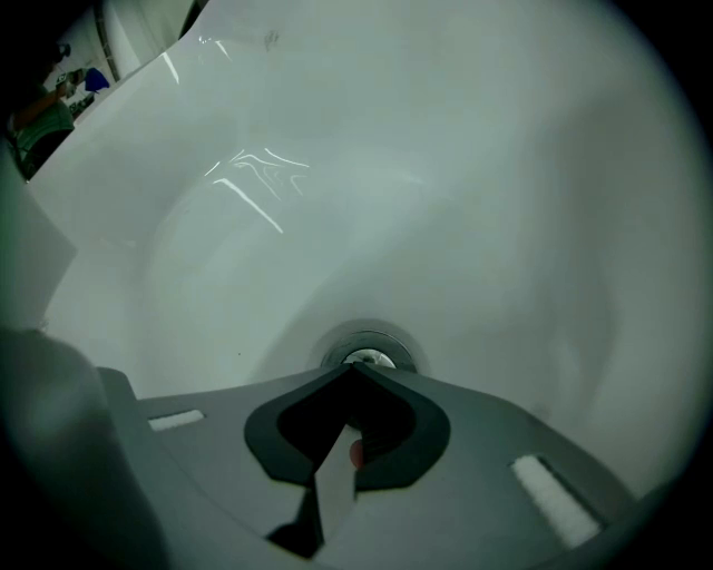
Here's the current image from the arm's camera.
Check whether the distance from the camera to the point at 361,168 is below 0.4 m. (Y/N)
Y

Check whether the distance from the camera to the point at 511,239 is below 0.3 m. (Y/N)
Y

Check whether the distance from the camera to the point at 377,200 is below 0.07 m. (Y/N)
N

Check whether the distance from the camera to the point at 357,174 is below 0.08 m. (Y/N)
N

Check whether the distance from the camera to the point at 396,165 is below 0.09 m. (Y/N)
N

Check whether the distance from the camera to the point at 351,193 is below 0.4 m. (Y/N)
Y

